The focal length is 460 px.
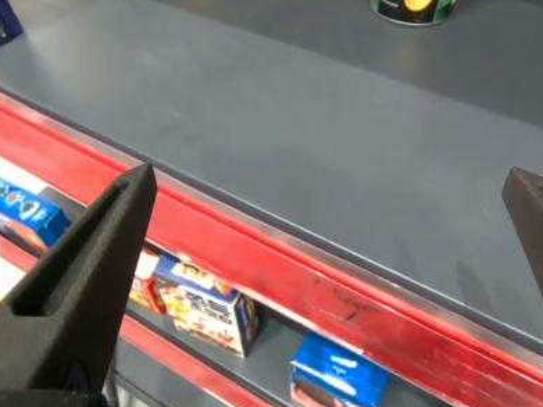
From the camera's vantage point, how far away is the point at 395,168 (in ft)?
0.912

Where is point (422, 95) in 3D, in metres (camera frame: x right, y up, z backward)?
(0.108, 0.077, -0.312)

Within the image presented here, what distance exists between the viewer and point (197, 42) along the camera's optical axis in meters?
0.356

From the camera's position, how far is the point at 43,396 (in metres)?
0.063

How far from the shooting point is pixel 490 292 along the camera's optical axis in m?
0.223

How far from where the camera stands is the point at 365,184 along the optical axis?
0.893 feet

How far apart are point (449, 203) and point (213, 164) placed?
0.146 m

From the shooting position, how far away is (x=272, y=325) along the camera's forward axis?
1.996ft

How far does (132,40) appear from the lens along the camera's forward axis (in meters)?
0.361

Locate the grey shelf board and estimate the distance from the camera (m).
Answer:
(318, 125), 0.300 m

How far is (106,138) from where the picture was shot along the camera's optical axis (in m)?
0.306

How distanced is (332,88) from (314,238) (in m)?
0.122

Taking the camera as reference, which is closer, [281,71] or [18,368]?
[18,368]

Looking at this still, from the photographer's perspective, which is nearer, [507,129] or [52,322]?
[52,322]

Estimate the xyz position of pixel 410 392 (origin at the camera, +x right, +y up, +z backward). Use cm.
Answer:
(16.6, -22.4, -53.0)

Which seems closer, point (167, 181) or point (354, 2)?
point (167, 181)

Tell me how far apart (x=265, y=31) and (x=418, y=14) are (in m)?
0.124

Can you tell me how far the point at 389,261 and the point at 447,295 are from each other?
0.111ft
